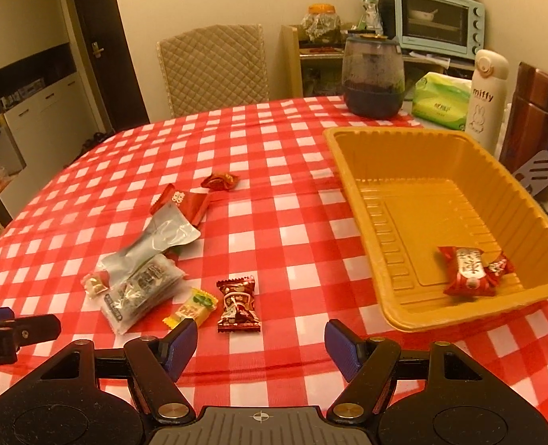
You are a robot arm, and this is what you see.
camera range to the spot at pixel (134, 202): 15.4 inches
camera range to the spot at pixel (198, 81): 43.4 inches
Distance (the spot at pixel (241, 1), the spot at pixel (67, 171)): 42.8 inches
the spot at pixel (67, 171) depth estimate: 21.2 inches
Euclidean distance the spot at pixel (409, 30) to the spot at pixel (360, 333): 48.0 inches
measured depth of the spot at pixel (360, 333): 8.6 inches
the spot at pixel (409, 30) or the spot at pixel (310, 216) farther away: the spot at pixel (409, 30)
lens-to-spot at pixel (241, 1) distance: 42.4 inches
